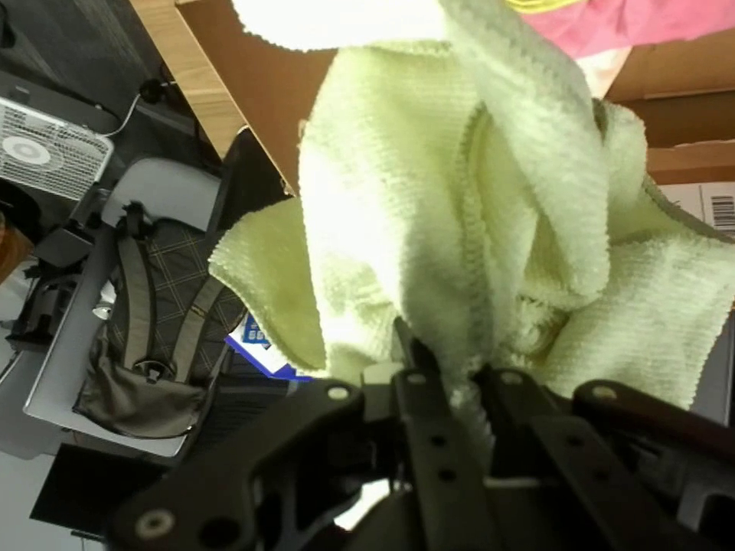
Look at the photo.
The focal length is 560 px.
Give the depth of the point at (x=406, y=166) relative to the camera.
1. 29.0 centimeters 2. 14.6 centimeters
2

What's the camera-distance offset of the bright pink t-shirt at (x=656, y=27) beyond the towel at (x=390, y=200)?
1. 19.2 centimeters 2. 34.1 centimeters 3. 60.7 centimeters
2

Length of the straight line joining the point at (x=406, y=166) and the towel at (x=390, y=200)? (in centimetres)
1.0 centimeters

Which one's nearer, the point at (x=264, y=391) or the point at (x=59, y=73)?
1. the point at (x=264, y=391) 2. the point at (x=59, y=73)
2

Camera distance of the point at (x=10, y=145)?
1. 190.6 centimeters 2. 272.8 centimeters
1

